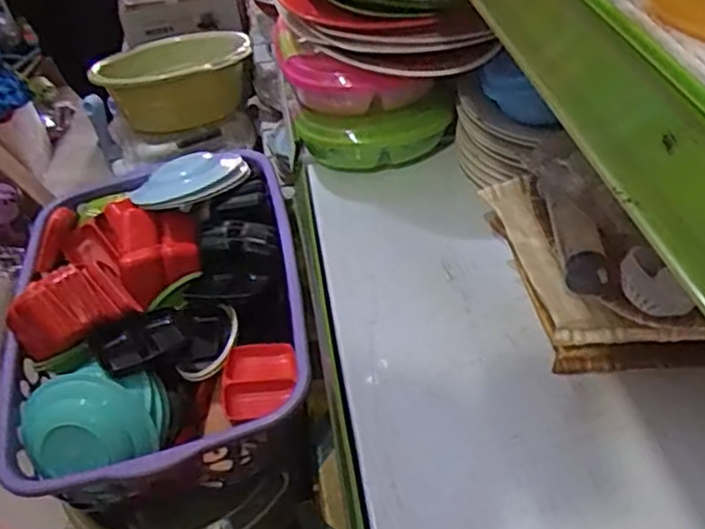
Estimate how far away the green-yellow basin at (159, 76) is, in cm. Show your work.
Opposite edges: (89, 80), (250, 40)
Physical size ≈ 27.9 cm
Size in pixels = √((250 − 89)² + (80 − 40)²) = 166 px
Focal length ≈ 710 px
Depth = focal length × physical size / size in pixels = 710 × 27.9 / 166 = 119.3 cm
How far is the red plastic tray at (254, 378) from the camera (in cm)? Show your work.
Opposite edges: (257, 344), (257, 419)
Physical size ≈ 7.8 cm
Size in pixels = 419 − 344 = 75 px
Depth = focal length × physical size / size in pixels = 710 × 7.8 / 75 = 73.8 cm
